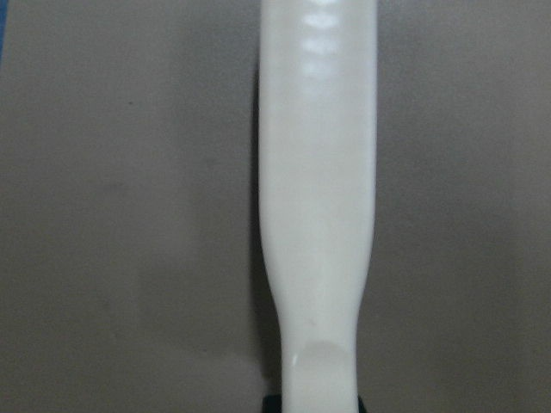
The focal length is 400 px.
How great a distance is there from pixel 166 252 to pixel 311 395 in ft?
0.316

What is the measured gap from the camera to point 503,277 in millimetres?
187

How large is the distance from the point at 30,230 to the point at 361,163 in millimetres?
162

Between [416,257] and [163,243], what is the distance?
121mm

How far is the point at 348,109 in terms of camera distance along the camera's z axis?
14.1cm

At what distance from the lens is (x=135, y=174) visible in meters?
0.194

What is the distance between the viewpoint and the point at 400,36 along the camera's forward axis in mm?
192

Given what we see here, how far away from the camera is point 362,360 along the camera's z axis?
18.8cm

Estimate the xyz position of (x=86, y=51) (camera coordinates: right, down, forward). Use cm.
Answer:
(-9.4, -7.6, 19.6)

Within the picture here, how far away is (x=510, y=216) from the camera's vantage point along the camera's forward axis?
188 mm

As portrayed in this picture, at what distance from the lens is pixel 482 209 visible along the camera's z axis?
0.188 m

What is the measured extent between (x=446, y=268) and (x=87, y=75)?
0.197 meters

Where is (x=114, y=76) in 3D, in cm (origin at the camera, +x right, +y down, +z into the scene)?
(-8.0, -6.4, 19.6)

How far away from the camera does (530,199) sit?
0.188 metres

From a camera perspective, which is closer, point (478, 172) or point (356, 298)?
point (356, 298)

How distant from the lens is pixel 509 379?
0.186m

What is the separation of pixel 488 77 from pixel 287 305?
14.6cm

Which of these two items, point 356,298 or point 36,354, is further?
point 36,354

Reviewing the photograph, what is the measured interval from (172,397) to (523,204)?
0.625 ft

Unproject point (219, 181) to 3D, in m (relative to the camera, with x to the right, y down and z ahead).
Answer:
(-0.028, -0.011, 0.192)

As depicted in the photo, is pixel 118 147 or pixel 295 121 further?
pixel 118 147
